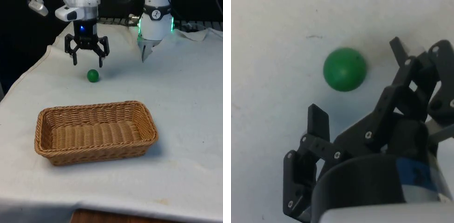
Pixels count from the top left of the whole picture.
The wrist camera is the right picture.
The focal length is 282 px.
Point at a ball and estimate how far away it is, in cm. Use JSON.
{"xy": [345, 69], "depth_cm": 26.6}
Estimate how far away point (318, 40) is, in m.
0.290
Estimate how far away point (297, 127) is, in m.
0.365
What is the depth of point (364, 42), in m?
0.290
